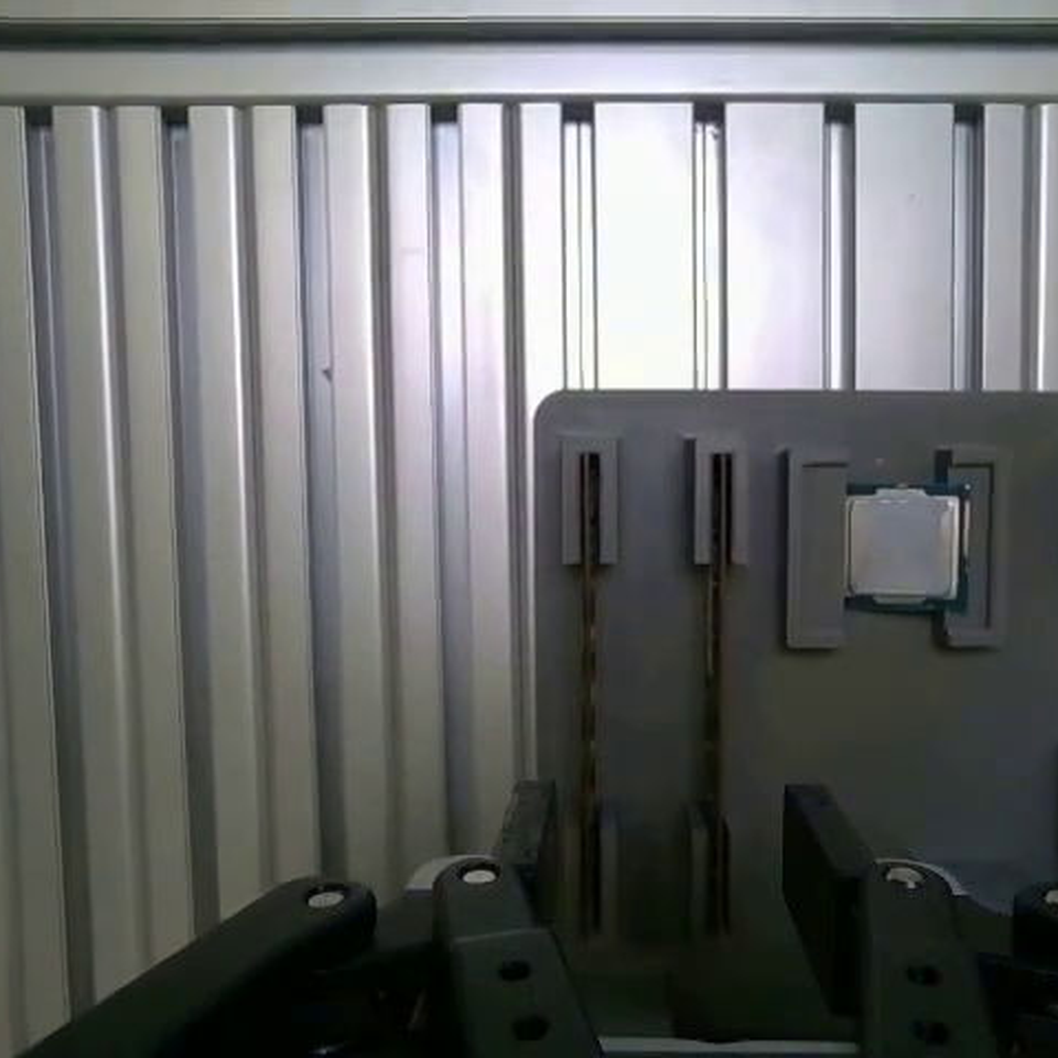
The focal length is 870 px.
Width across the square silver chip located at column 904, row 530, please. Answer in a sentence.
A gripper closing on the square silver chip located at column 904, row 530 needs an opening of about 1.3in.

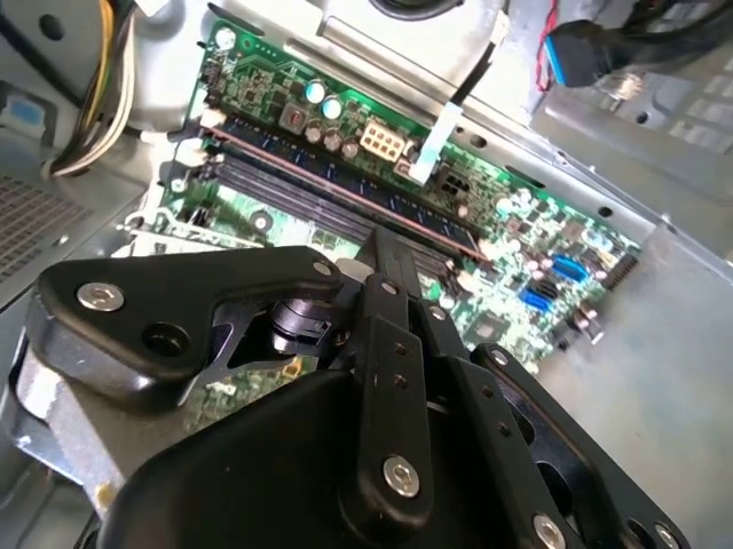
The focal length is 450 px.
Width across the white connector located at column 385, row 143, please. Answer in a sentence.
A gripper closing on the white connector located at column 385, row 143 needs an opening of about 0.5in.

